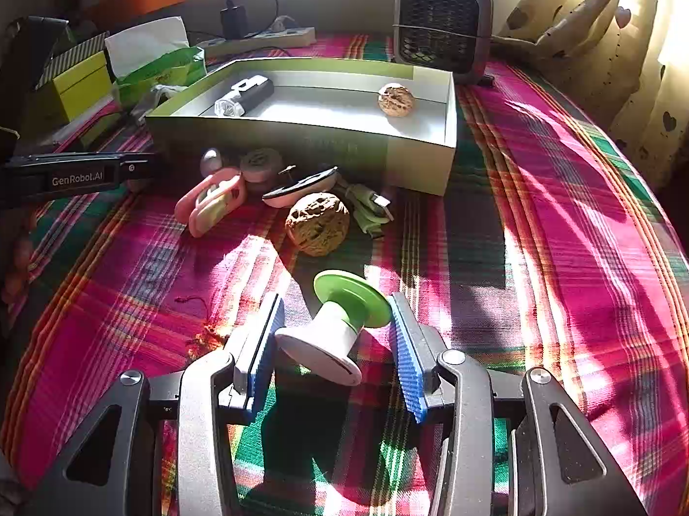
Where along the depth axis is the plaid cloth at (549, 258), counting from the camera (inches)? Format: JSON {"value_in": 5.4}
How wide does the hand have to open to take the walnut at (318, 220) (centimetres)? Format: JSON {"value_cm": 3.0}
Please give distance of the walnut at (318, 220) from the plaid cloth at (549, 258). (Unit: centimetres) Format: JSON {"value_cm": 13.2}
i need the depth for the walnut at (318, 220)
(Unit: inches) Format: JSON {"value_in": 5.4}
